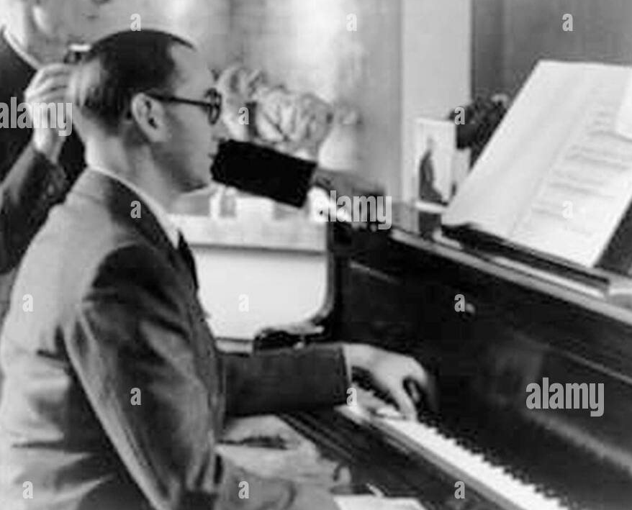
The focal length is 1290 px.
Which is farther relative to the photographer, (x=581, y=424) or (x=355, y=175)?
(x=355, y=175)

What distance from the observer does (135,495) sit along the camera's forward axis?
1669mm

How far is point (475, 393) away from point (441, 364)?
7 centimetres

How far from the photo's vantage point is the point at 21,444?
5.67 ft

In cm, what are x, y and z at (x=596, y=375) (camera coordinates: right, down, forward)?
(33, 14, 153)

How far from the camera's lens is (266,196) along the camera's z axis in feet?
5.90

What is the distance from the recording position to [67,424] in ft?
5.46

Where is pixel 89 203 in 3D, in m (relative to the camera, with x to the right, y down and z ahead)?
(-0.29, -0.07, 1.66)

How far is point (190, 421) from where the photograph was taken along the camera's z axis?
1.66 metres

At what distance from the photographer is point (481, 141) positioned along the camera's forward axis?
1803mm

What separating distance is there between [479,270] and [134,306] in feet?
1.44

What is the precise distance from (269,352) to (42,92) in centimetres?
46

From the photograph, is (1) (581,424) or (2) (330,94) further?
(2) (330,94)

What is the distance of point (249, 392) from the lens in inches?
69.9

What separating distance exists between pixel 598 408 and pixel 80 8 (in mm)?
851

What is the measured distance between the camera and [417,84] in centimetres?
183

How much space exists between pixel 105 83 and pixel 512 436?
0.70 metres

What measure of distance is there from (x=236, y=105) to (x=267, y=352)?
34 centimetres

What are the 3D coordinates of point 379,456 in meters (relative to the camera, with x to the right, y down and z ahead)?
(0.08, 0.27, 1.71)

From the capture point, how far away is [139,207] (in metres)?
1.66
